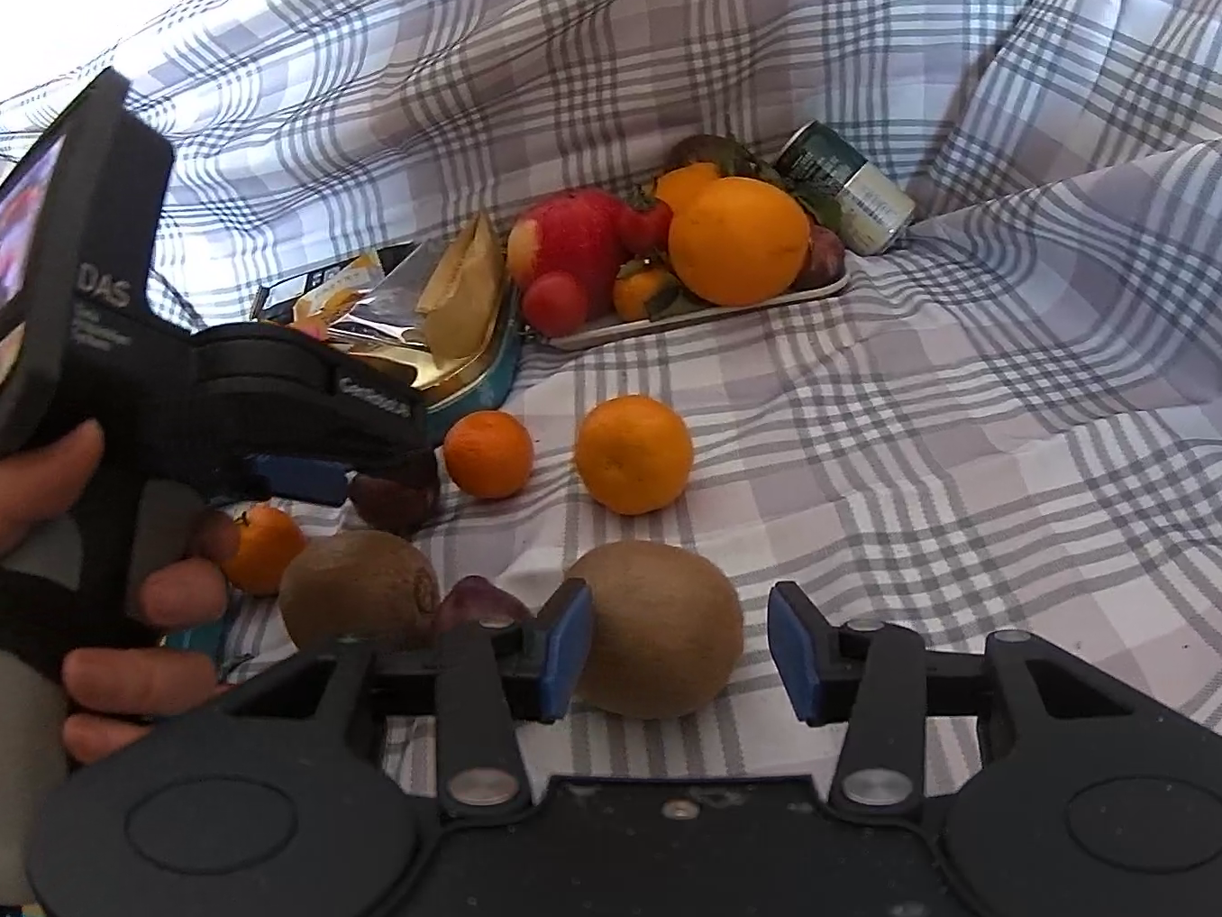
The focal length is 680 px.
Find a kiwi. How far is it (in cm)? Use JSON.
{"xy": [664, 655], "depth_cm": 16.7}
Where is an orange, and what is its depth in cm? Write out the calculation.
Pixel: (633, 446)
Edge pixels: (617, 398), (650, 511)
Size in pixels = √((650 − 617)² + (511 − 398)²) = 118 px
Actual size ≈ 4.4 cm
Distance from the camera = focal length × actual size / size in pixels = 680 × 4.4 / 118 = 25.4 cm
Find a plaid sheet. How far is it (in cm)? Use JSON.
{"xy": [1099, 414], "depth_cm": 24.7}
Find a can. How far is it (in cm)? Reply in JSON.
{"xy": [880, 215], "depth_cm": 40.8}
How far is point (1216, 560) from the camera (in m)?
0.174
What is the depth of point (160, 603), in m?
0.127
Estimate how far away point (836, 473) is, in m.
0.254
